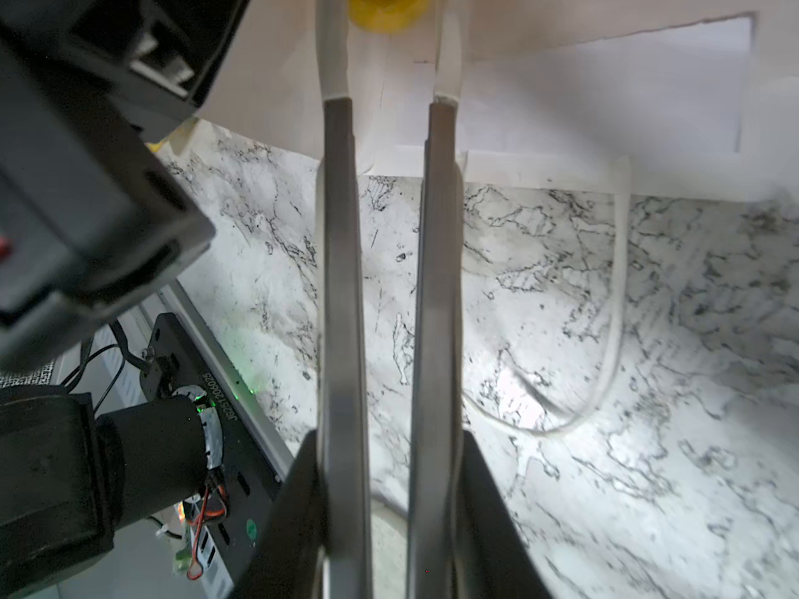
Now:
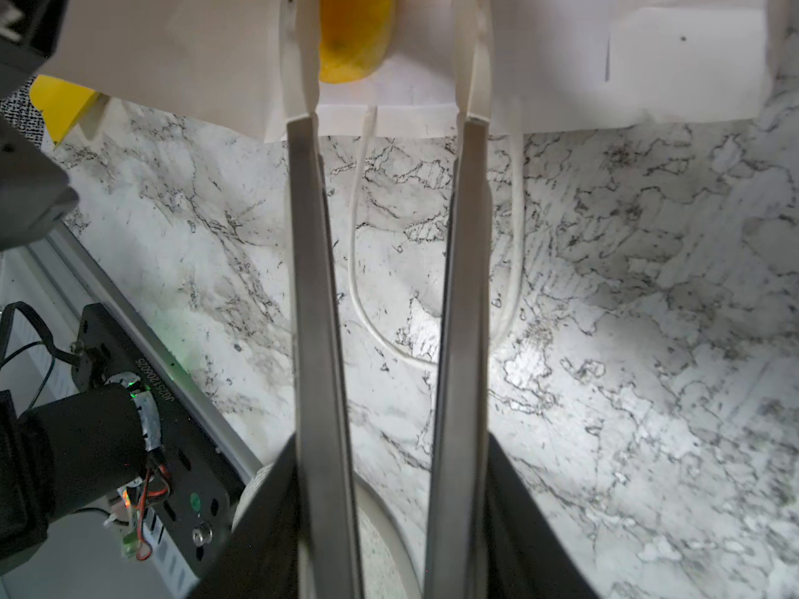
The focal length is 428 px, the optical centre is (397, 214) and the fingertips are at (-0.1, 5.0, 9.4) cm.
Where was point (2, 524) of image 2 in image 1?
[77, 530]
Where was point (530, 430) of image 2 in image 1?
[637, 517]
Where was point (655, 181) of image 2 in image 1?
out of view
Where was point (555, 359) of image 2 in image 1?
[672, 440]
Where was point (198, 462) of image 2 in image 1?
[256, 488]
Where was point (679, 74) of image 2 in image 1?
out of view
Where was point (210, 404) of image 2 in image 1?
[274, 430]
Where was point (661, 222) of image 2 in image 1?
out of view
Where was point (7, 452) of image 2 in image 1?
[85, 456]
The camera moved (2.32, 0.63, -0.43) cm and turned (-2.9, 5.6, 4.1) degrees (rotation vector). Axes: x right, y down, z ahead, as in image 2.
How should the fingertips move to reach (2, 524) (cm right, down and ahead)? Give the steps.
Match in image 1: (77, 530)
Lens distortion: small
With the camera's turn undone = (77, 530) rotated by (2.9, -5.6, -4.1) degrees = (45, 545)
Parallax in x = 45 − 2 = 43 px
Pixels from centre = 45 − 397 = -352 px
Depth = (focal length × move right − pixels from centre × move ahead) / parallax = (428 × 2.32 − (-352) × (-0.43)) / 43 = (992.96 − 151.36) / 43 = 841.6 / 43 = 19.6 cm
Right of the camera ≈ -18.1 cm
Down from the camera ≈ 13.4 cm
Offset = (right, down, depth) − fingertips = (-18.1, 13.4, 19.6) − (-0.1, 5.0, 9.4) = (-18.0, 8.4, 10.2) cm
Between the fingers? no
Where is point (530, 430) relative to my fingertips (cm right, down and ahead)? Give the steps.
Match in image 1: (637, 517)
Lens distortion: small
With the camera's turn undone = (637, 517) rotated by (2.9, -5.6, -4.1) degrees = (597, 457)
Parallax in x = 597 − 530 = 67 px
Pixels from centre = 597 − 397 = 200 px
Depth = (focal length × move right − pixels from centre × move ahead) / parallax = (428 × 2.32 − 200 × (-0.43)) / 67 = (992.96 − (-86)) / 67 = 1078.96 / 67 = 16.1 cm
Right of the camera ≈ 5.0 cm
Down from the camera ≈ 7.7 cm
Offset = (right, down, depth) − fingertips = (5.0, 7.7, 16.1) − (-0.1, 5.0, 9.4) = (5.1, 2.7, 6.7) cm
Between the fingers? no
